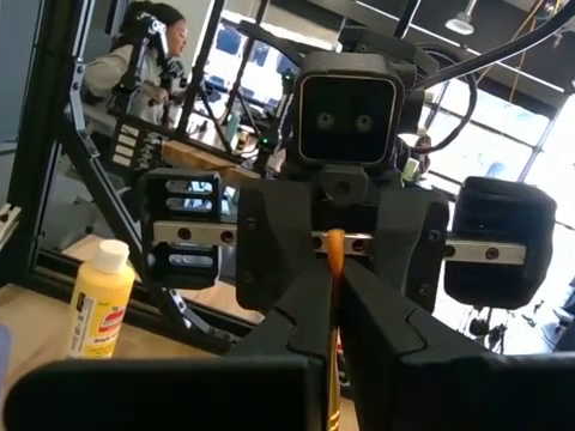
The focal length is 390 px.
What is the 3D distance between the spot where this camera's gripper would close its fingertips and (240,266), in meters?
0.07

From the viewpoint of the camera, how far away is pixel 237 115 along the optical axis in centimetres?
205.6

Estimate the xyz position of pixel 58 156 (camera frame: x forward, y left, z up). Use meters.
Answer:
(0.476, 0.275, 0.071)

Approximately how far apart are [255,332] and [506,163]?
16.782 ft

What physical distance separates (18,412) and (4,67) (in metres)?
3.23

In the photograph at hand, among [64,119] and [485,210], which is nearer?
[485,210]

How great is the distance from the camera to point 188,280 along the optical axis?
0.19 metres

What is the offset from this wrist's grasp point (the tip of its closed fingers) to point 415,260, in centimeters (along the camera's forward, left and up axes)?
(5.3, -3.8, -0.1)

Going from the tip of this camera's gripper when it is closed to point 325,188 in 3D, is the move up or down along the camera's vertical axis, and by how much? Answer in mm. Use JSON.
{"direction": "up", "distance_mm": 30}

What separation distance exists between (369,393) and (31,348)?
18.70 inches

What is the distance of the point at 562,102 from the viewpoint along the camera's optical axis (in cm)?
420.4

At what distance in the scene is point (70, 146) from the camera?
1.527 ft

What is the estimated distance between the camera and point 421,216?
15.2 centimetres

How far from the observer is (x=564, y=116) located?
421.8 cm

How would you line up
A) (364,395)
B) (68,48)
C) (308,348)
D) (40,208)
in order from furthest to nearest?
1. (40,208)
2. (68,48)
3. (364,395)
4. (308,348)

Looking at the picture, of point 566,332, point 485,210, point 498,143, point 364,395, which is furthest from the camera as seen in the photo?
point 498,143

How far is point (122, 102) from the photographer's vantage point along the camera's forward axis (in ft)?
5.38

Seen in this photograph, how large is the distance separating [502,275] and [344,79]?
0.12 metres

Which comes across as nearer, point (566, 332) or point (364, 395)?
point (364, 395)

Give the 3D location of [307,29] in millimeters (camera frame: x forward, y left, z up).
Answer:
(4225, -220, 2041)

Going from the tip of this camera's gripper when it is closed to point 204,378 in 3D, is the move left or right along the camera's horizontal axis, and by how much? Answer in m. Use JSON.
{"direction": "left", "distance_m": 0.023}

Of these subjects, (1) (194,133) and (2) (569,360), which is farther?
(1) (194,133)

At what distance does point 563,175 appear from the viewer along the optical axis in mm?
4328

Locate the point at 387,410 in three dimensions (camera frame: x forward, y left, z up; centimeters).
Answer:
(6.8, -1.8, -3.4)

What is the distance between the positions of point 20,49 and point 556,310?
4.87 m

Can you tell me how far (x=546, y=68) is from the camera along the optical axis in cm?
417.2

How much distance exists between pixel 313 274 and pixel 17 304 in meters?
0.53
